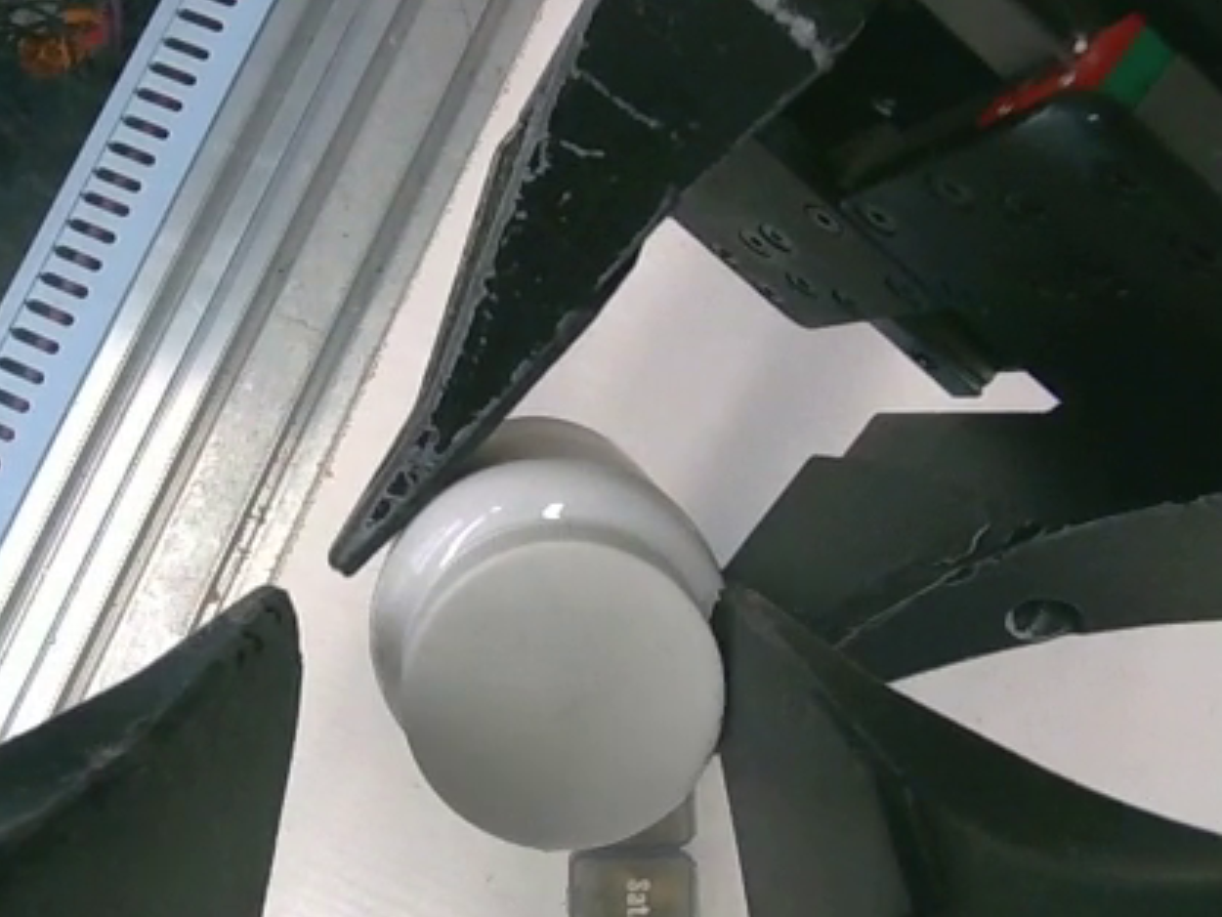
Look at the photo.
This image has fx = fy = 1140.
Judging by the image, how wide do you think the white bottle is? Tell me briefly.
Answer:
The breadth of the white bottle is about 0.049 m.
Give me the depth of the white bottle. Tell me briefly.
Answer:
The white bottle lies at roughly 0.132 m from the camera.
